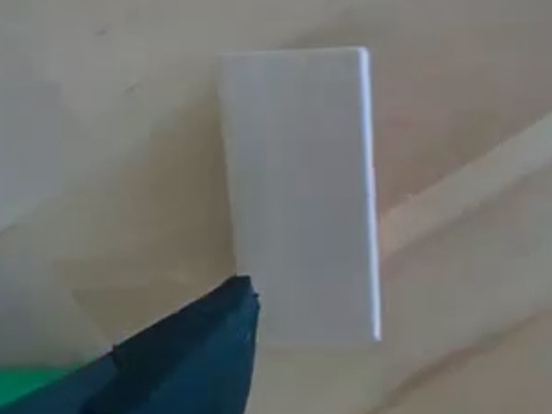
* **width of the smooth pale rectangular wooden block at x=294, y=92 in scene (cm):** 2.9
* **estimated depth of the smooth pale rectangular wooden block at x=294, y=92 (cm):** 11.8
* **length estimate for the smooth pale rectangular wooden block at x=294, y=92 (cm):** 6.1
